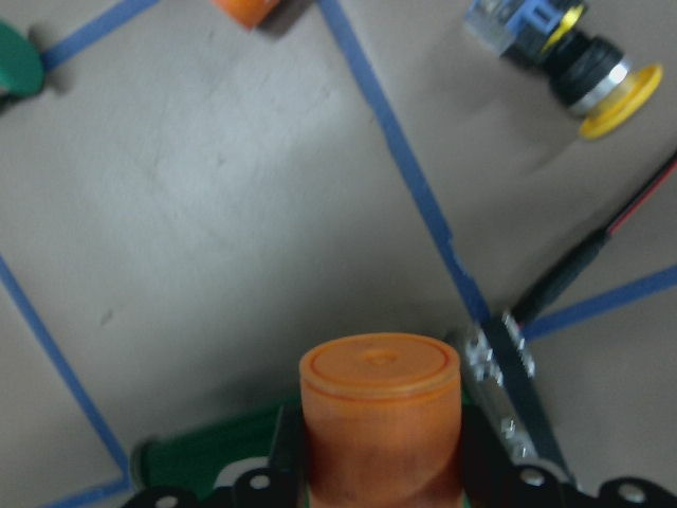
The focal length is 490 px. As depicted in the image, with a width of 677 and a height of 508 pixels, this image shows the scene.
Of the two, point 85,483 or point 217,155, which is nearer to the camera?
point 217,155

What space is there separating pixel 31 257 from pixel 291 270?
0.510 ft

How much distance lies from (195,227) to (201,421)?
118 mm

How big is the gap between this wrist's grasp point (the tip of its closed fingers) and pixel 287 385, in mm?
129

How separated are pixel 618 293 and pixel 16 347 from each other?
34.5 centimetres

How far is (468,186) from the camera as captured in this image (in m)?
0.244

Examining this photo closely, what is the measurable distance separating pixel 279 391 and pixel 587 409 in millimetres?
168

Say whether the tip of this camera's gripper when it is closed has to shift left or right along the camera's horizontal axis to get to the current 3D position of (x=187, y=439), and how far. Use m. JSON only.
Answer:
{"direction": "left", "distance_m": 0.081}

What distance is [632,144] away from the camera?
9.05 inches

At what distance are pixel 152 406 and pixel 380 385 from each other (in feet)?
0.737

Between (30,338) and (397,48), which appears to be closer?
(397,48)

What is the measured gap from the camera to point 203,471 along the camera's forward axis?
8.40 inches

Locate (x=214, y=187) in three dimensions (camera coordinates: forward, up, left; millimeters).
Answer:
(261, 36, 68)

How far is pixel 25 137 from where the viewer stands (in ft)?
0.885

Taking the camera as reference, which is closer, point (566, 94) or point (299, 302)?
point (566, 94)

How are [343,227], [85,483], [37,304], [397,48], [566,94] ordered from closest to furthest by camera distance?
1. [566,94]
2. [397,48]
3. [343,227]
4. [37,304]
5. [85,483]

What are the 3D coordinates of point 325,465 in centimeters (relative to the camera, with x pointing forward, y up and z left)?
(12.5, -5.3, 0.4)

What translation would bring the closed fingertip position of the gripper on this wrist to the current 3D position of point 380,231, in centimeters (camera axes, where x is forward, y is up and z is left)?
(9.4, 7.0, -0.8)

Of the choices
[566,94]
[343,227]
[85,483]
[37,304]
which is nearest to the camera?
[566,94]

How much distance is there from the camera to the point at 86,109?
0.262 m

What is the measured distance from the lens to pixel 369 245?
0.842 feet

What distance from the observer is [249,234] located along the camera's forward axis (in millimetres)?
264

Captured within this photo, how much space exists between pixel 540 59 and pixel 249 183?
14.8 centimetres

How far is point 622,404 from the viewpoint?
0.258 metres

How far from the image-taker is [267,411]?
0.695 ft

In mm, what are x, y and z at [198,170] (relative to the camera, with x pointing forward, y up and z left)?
(261, 45, 76)

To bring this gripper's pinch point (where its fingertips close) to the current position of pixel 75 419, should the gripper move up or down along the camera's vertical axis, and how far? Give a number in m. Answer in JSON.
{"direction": "down", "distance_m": 0.045}
